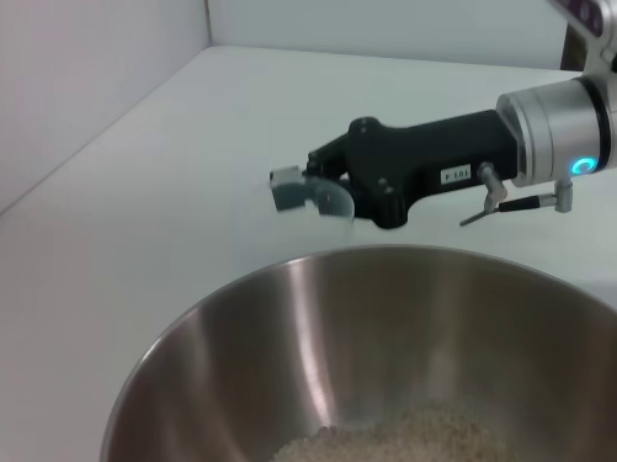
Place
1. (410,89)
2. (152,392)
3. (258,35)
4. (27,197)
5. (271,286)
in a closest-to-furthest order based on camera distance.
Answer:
(152,392) < (271,286) < (27,197) < (410,89) < (258,35)

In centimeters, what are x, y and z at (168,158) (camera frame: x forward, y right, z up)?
(63.7, -11.9, 6.2)

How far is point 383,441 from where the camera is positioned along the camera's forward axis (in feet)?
1.240

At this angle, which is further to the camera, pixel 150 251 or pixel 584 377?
pixel 150 251

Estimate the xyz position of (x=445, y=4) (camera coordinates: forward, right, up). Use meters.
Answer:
(0.774, 0.141, 0.235)

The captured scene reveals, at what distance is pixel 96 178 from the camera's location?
61.2 centimetres

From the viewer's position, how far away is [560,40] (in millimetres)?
761

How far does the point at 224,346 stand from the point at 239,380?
0.019 metres

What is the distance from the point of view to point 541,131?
0.396m

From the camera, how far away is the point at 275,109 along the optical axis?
0.713m

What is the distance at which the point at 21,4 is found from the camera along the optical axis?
0.556 metres

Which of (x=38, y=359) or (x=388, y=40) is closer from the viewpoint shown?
(x=38, y=359)

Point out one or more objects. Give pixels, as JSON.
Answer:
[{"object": "grain cup", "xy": [319, 197]}]

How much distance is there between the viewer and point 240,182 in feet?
1.963

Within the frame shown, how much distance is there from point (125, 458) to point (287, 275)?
13.1 cm

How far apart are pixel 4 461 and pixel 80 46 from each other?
1.223 feet

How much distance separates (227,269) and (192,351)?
15.3 centimetres

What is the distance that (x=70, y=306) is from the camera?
47.6 centimetres
